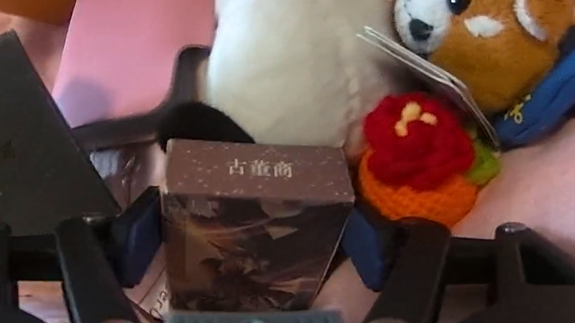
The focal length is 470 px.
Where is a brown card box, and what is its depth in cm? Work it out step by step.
Pixel: (255, 215)
Edge pixels: (163, 225), (345, 225)
Span in pixels = 345 - 163 = 182 px
True span ≈ 4.6 cm
Distance = focal length × true span / span in pixels = 470 × 4.6 / 182 = 11.9 cm
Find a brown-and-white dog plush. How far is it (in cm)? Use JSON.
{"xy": [485, 15], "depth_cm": 11.6}
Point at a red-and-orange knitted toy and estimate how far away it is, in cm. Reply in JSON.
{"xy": [416, 166], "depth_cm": 12.4}
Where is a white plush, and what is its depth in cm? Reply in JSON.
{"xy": [293, 54], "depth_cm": 14.2}
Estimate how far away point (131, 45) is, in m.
0.18
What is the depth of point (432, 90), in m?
0.13
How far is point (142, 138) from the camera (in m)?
0.16
